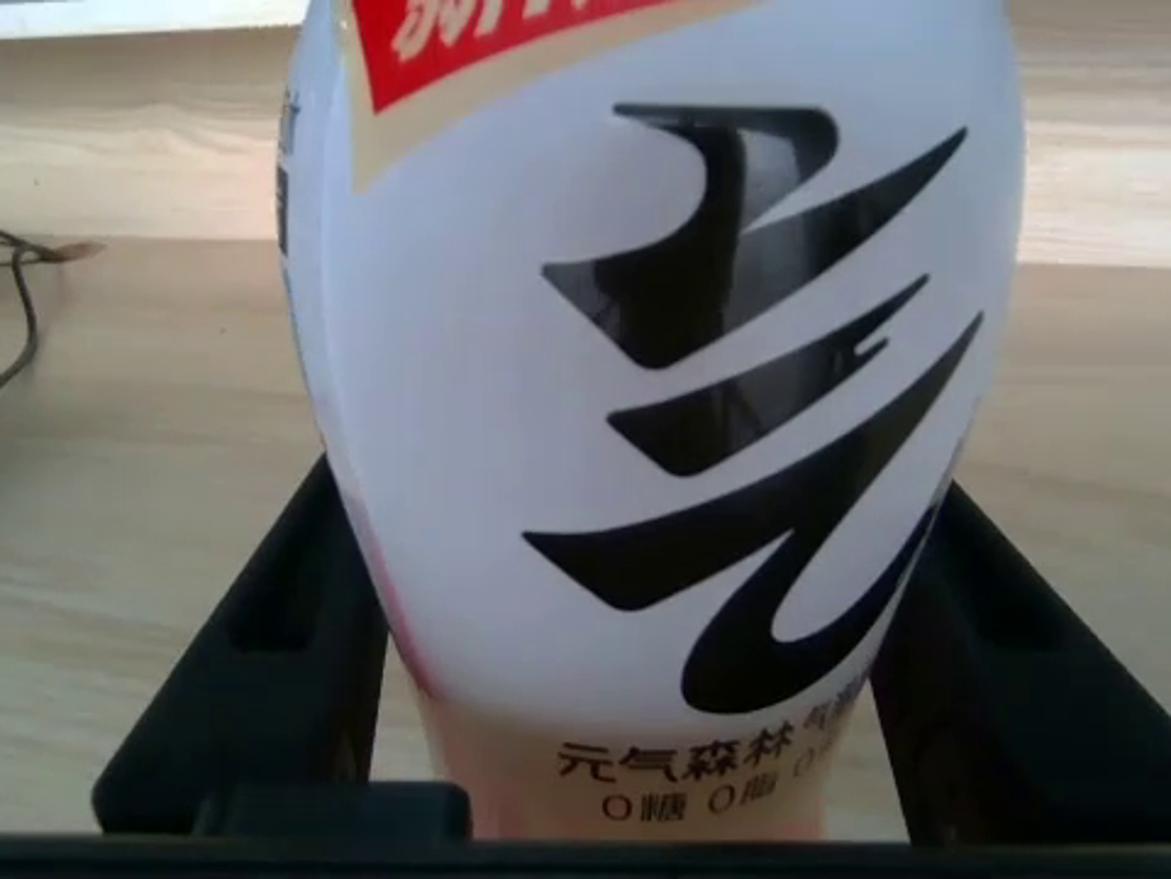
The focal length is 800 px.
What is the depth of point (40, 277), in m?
0.600
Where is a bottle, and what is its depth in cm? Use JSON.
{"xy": [650, 208], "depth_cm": 5.7}
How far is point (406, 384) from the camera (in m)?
0.065
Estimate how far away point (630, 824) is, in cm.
8.4
